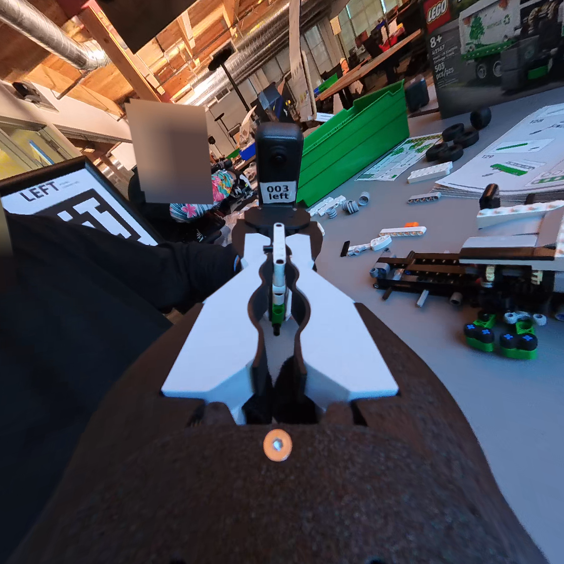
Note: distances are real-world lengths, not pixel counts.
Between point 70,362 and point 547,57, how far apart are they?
69.2cm

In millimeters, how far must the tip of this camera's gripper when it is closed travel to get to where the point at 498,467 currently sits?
159

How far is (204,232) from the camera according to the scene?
111.6cm

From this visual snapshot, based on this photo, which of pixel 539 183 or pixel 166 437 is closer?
pixel 166 437

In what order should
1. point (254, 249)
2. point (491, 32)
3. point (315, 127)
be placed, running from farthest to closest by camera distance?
point (315, 127) > point (491, 32) > point (254, 249)

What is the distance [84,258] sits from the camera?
321 millimetres

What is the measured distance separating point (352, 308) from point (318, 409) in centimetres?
12.7

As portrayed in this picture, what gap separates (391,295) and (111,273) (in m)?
0.387

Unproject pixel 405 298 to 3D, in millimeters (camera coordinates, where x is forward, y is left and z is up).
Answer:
(226, -118, -15)

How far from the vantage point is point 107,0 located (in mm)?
2668

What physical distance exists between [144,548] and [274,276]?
11.2 centimetres

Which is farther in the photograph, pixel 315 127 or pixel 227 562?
pixel 315 127

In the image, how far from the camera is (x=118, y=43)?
111.25 inches

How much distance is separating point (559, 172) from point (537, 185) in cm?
1.7

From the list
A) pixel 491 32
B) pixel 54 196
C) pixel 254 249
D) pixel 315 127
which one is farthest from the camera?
pixel 315 127

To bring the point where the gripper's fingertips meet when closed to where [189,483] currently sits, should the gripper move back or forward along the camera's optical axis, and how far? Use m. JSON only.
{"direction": "back", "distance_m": 0.108}

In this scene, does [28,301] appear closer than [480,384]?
No

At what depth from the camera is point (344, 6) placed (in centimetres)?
475.7

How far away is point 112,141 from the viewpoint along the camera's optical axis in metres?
4.637

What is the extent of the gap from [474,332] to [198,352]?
0.558ft

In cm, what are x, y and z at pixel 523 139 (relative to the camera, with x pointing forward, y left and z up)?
(28.8, -29.4, 17.3)

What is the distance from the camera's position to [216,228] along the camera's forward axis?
1071 mm

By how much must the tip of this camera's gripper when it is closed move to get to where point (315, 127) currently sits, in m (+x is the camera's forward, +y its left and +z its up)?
(1.497, -0.231, 1.065)

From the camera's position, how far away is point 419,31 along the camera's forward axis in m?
2.606

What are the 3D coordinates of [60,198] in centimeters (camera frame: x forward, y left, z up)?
(52.7, 49.3, 18.6)

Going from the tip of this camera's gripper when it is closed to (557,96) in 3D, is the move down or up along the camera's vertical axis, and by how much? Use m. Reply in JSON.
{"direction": "up", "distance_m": 0.234}

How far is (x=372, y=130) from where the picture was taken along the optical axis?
485 millimetres
